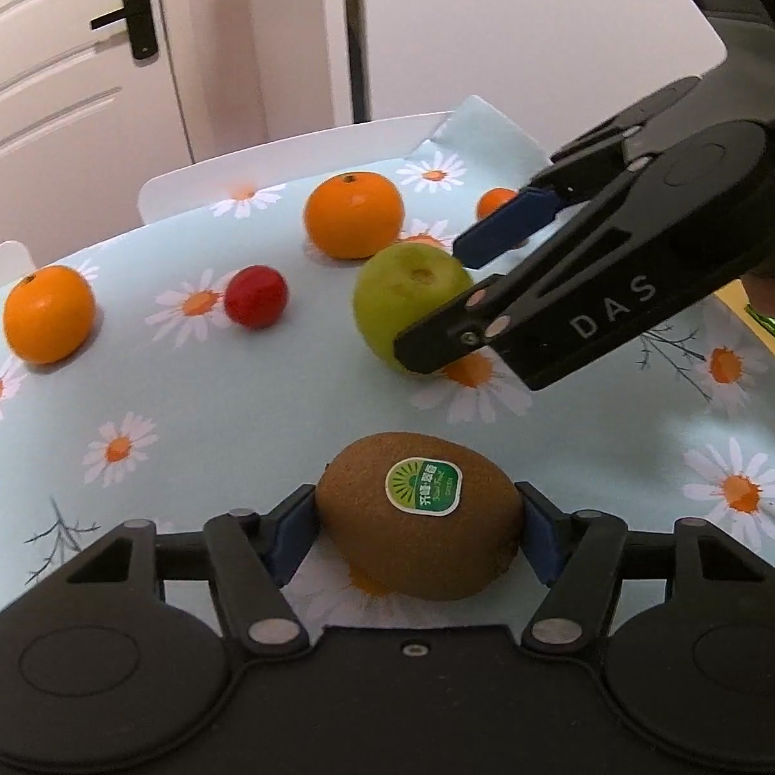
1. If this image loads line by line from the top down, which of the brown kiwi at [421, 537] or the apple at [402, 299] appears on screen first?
the apple
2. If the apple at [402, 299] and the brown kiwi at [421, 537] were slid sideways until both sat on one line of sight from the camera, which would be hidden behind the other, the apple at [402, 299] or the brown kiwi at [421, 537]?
the apple
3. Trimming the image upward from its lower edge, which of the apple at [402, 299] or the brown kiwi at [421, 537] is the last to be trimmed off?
the apple
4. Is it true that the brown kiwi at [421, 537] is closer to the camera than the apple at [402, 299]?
yes
